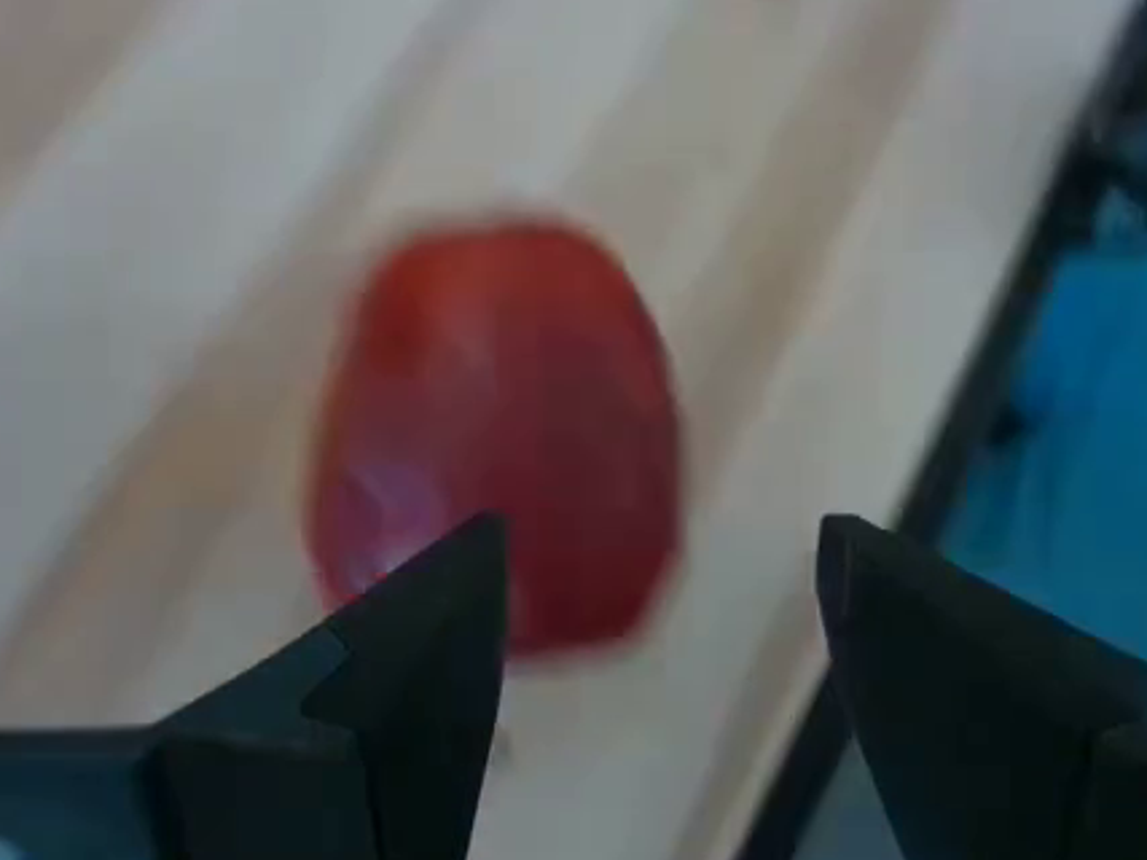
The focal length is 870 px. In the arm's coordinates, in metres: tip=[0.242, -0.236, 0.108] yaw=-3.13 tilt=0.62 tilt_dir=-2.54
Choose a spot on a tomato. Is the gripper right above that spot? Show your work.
Tomato: at (500, 401)
Going straight down, the gripper lands at: (543, 514)
Error right in the image ≈ -0.006 m
Error up in the image ≈ 0.018 m
Image right, in the arm's axes = (cos(yaw), sin(yaw)) = (cos(-3.13), sin(-3.13)) = (-1.000, -0.012)
Image up, in the arm's axes = (-sin(yaw), cos(yaw)) = (0.012, -1.000)
Move = error right × image right + error up × image up = -0.006 × (-1.000, -0.012) + 0.018 × (0.012, -1.000) = (0.006, -0.018) m
Goal = tip + move = (0.242, -0.236) + (0.006, -0.018) = (0.248, -0.254) m
Distance to move = √(0.006² + (-0.018)²) = 0.019 m
Lined up (within 0.02 m)? 0.019 < 0.02, so yes
